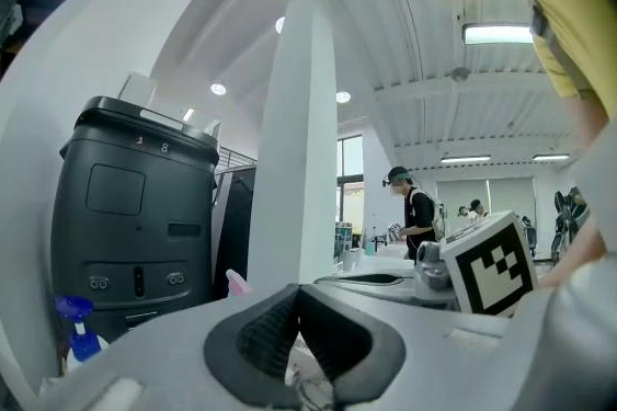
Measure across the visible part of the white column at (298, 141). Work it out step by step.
Physical span ≈ 28.5 cm
Edge pixels: (260, 139), (335, 144)
Span in the image = √((335 − 260)² + (144 − 139)²) = 75 px
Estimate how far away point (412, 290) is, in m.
0.110
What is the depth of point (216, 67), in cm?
378.8
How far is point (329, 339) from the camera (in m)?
0.072
